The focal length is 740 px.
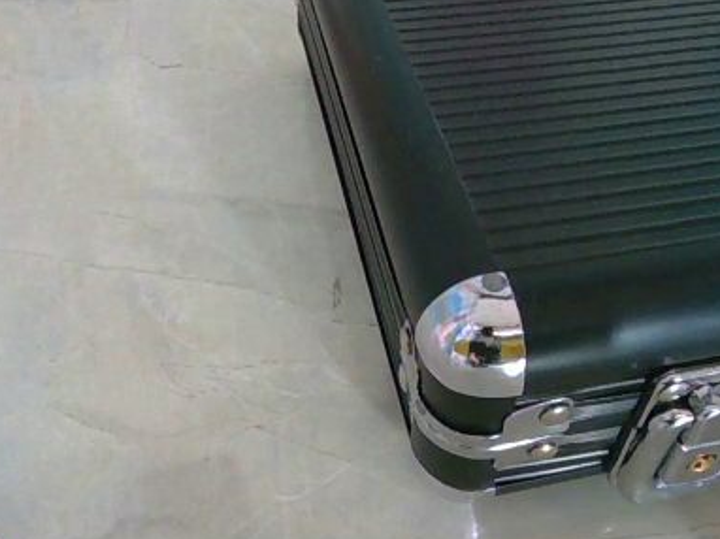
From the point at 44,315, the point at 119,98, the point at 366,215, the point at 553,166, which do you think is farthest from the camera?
the point at 119,98

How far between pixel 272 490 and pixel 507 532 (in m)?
0.05

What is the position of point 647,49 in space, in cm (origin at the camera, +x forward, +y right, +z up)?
(17.2, 6.7, 5.1)

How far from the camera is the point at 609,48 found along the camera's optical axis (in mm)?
172

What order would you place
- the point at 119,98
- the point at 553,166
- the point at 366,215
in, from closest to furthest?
the point at 553,166 → the point at 366,215 → the point at 119,98

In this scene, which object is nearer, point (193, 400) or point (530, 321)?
point (530, 321)

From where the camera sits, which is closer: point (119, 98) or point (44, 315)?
point (44, 315)

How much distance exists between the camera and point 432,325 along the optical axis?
127 mm

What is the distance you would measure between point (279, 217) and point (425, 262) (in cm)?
10.4

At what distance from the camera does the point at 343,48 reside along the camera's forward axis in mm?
185

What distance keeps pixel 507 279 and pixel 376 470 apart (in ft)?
0.23

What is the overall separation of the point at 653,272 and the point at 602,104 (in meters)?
0.05

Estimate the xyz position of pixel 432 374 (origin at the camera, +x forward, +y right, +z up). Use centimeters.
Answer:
(12.8, 1.3, -1.8)

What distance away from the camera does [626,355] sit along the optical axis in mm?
123

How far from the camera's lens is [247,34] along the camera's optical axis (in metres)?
0.31

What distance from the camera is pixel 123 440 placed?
0.18m

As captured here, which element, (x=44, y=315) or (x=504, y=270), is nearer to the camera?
(x=504, y=270)

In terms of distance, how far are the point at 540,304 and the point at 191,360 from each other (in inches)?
4.15

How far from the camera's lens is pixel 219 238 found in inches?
8.86

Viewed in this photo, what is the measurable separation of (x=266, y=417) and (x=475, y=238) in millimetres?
78

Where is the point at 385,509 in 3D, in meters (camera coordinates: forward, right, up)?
(0.164, 0.006, -0.054)

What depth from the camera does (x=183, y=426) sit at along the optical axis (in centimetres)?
18.0

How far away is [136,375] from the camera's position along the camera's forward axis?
0.19m
